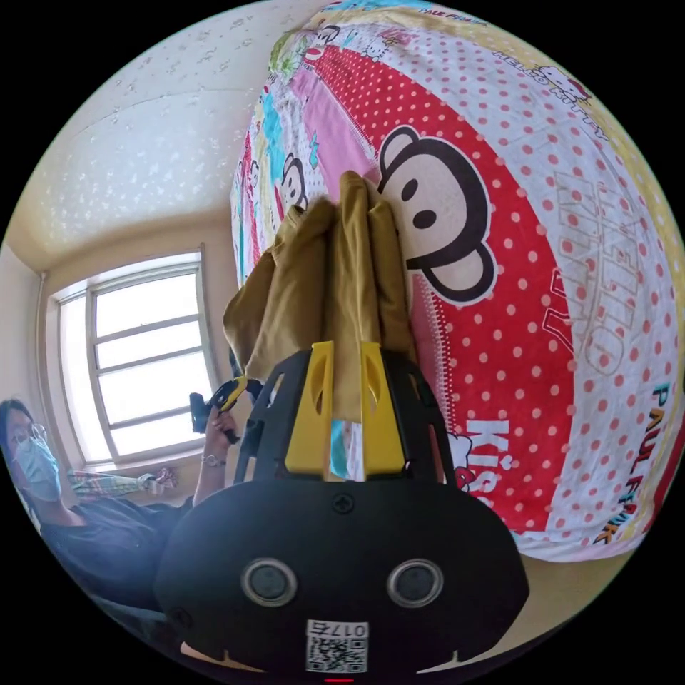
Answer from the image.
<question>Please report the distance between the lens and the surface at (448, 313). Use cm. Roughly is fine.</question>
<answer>~14 centimeters.</answer>
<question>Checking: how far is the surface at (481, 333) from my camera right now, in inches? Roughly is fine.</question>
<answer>~5 inches.</answer>
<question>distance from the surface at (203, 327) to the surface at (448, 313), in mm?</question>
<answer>~1780 millimeters.</answer>
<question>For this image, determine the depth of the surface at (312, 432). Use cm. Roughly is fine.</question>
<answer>~7 centimeters.</answer>
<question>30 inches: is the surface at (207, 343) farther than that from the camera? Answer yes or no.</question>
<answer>Yes.</answer>
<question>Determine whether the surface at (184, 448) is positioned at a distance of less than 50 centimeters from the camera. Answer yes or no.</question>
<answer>No.</answer>
